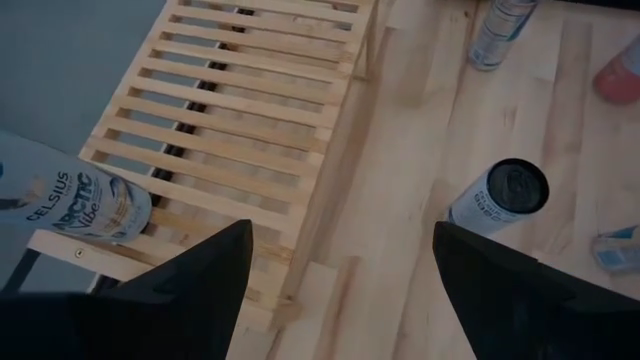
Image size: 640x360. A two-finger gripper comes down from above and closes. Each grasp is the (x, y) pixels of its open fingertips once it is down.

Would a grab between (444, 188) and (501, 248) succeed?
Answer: No

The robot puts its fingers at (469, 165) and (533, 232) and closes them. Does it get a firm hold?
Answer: Yes

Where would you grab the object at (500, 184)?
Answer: [[476, 166], [530, 227]]

